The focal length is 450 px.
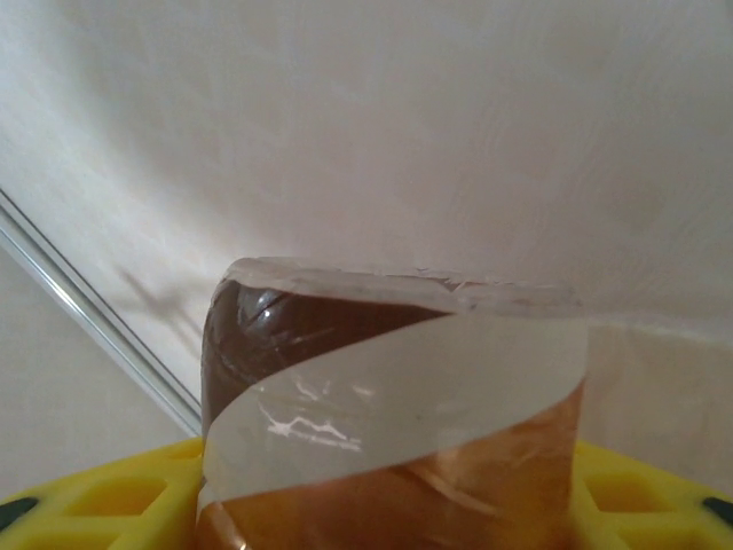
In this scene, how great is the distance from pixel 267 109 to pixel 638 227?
7.67 inches

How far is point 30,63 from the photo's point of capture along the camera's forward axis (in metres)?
0.335

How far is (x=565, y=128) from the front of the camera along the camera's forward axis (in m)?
0.182

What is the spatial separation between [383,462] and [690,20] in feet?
0.554

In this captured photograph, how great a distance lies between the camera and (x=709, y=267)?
0.624 ft

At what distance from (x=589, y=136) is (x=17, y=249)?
2.301 feet

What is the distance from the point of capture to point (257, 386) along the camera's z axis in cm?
6.8

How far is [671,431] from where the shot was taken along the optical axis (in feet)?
0.634

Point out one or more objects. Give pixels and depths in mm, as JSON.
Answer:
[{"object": "brown bottle", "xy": [389, 391], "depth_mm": 63}]

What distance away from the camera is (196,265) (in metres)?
0.416

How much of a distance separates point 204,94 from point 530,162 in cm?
18.9

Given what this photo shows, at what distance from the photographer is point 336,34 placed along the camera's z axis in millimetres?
201

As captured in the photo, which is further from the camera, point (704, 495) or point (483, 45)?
point (483, 45)

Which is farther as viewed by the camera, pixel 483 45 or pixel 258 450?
pixel 483 45

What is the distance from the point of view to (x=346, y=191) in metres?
0.261

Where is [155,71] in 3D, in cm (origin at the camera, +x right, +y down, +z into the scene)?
(-12.8, -12.6, 27.2)

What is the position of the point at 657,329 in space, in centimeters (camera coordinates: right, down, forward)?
(11.2, 1.9, 17.2)

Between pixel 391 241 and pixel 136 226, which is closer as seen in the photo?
pixel 391 241
